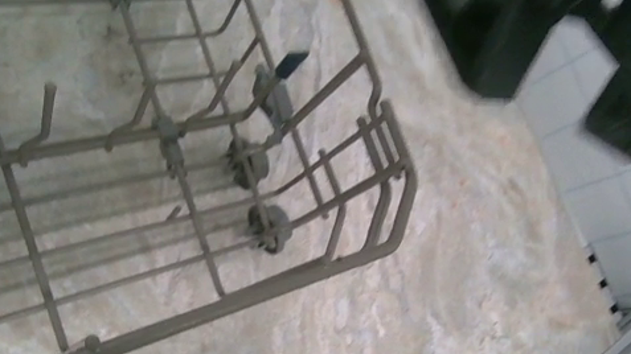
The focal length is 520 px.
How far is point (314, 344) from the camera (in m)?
0.365
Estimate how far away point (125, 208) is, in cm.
32.6
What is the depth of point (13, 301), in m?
0.284
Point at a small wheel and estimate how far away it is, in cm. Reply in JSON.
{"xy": [274, 242], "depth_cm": 33.4}
